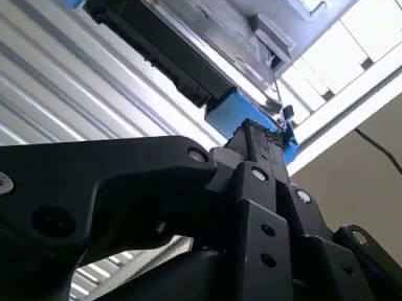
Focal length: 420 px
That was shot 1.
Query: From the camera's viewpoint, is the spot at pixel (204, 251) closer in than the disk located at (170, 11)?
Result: yes
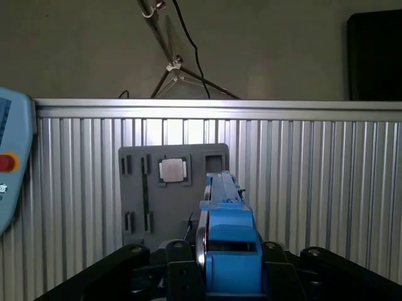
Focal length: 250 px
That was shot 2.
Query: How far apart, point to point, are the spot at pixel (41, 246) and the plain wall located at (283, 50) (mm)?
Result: ~1272 millimeters
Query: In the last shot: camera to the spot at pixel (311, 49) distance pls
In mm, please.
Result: ~1249 millimeters
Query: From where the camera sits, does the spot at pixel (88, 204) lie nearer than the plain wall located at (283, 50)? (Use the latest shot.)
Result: yes
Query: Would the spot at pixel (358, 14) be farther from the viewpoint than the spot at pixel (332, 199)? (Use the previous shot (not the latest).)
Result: no
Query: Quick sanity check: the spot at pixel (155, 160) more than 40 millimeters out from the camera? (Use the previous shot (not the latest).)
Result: yes
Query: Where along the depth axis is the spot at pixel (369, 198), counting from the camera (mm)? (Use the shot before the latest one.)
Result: ~1257 millimeters
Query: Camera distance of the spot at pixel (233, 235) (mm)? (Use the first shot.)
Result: ~91 millimeters
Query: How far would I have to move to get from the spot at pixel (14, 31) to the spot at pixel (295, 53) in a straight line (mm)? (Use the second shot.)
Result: ~1437 millimeters
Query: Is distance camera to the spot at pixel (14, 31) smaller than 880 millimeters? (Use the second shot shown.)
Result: no
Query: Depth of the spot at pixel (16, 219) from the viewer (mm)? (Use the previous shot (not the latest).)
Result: ~70 millimeters
